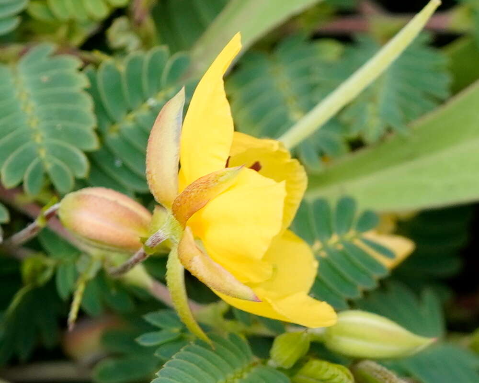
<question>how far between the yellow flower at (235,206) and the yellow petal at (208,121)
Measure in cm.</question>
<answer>0.8 cm</answer>
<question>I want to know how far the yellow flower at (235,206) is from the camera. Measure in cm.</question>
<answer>8.8 cm</answer>
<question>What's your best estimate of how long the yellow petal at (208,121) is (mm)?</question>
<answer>15 mm</answer>
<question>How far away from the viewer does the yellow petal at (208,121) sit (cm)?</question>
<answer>8.8 cm</answer>
